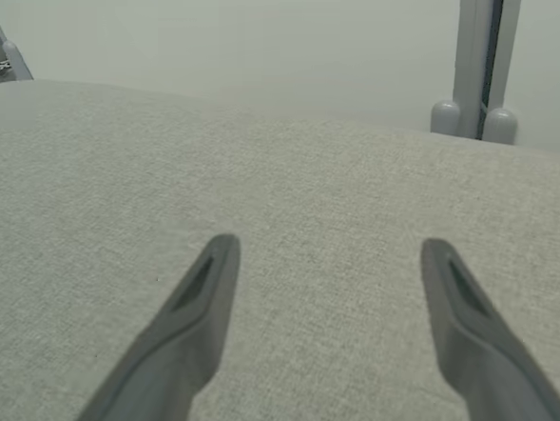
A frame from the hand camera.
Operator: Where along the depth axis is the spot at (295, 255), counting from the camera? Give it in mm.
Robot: 230 mm.
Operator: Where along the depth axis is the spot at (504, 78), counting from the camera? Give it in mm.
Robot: 532 mm.
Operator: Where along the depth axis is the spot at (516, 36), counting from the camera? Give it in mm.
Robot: 497 mm.
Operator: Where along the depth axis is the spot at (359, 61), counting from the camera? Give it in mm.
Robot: 625 mm.
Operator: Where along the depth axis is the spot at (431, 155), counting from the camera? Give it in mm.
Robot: 301 mm.
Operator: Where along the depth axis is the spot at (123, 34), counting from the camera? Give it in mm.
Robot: 860 mm.
